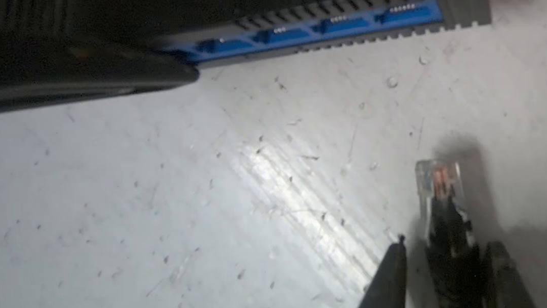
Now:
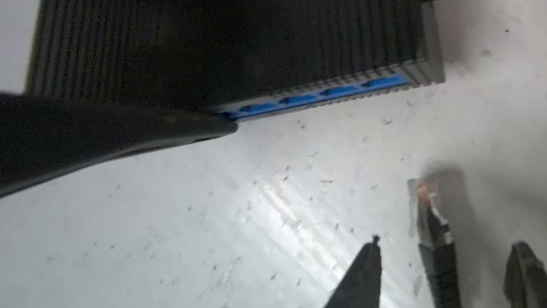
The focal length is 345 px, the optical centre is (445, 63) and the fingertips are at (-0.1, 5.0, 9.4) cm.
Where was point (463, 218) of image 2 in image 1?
[486, 215]
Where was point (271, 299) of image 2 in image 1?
[237, 302]
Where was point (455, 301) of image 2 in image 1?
out of view
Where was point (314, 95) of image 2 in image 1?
[305, 30]
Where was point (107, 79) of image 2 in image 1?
out of view
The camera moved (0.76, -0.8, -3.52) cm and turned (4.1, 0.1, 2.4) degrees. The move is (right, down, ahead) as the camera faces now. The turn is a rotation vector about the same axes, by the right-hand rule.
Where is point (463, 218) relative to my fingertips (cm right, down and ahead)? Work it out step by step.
In image 1: (486, 215)
Lens distortion: small
Corrected for the turn = (486, 215) rotated by (-4.1, -0.1, -2.4) degrees = (494, 244)
Disparity in x = 494 - 463 = 31 px
Pixels from centre = 494 - 445 = 49 px
Depth = (focal length * move right - pixels from centre * move ahead) / disparity = (345 * 0.76 - 49 * (-3.52)) / 31 = (262.2 - (-172.48)) / 31 = 434.68 / 31 = 14.0 cm
Right of the camera: about 0.7 cm
Down from the camera: about 5.9 cm
From the fingertips = (right, down, depth) - fingertips = (0.7, 5.9, 14.0) - (-0.1, 5.0, 9.4) = (0.8, 0.9, 4.6) cm
Would the fingertips close on that exact spot? no
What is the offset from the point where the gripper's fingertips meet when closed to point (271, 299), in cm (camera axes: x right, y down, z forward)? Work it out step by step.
In image 1: (237, 302)
Lens distortion: small
Corrected for the turn = (237, 302) rotated by (-4.1, -0.1, -2.4) degrees = (236, 350)
Disparity in y = 350 - 299 = 51 px
Pixels from centre = 350 - 63 = 287 px
Depth = (focal length * move down - pixels from centre * move ahead) / disparity = (345 * (-0.8) - 287 * (-3.52)) / 51 = (-276 - (-1010.24)) / 51 = 734.24 / 51 = 14.4 cm
Right of the camera: about -7.3 cm
Down from the camera: about 9.3 cm
From the fingertips = (right, down, depth) - fingertips = (-7.3, 9.3, 14.4) - (-0.1, 5.0, 9.4) = (-7.2, 4.3, 5.0) cm
Would the fingertips close on that exact spot? no
